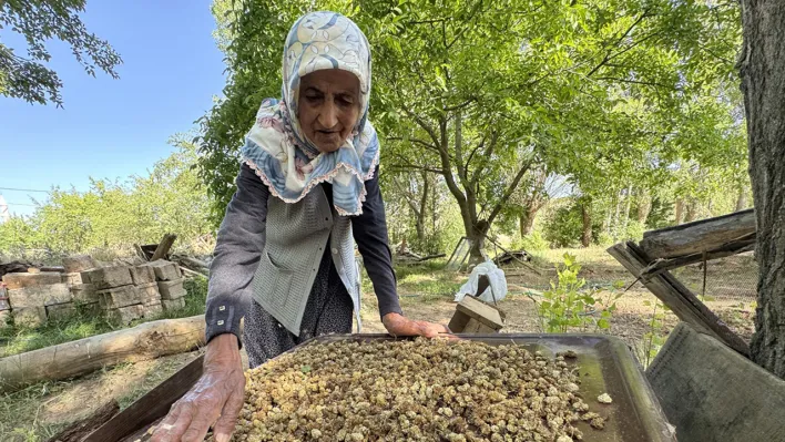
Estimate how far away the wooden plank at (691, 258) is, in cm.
121.9
